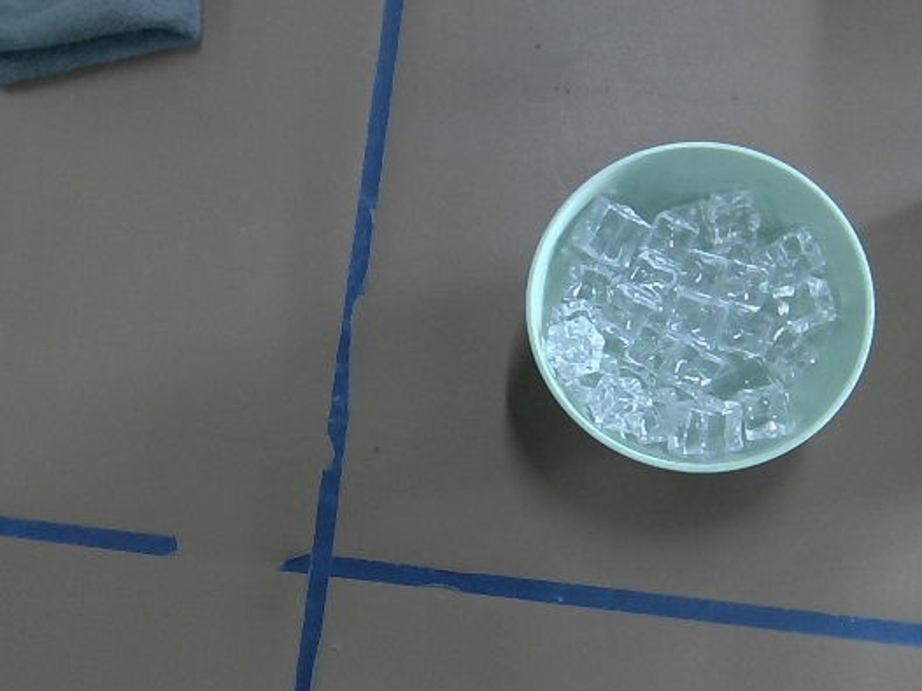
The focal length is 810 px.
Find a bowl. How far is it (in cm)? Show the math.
Pixel: (658, 178)
Edge pixels: (526, 307), (873, 307)
Size in the image = 873 − 526 = 347 px
Real size ≈ 13.7 cm
Distance from the camera = focal length × real size / size in the image = 810 × 13.7 / 347 = 32.0 cm
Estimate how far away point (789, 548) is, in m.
0.365
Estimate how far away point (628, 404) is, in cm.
34.5
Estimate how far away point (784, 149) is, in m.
0.389
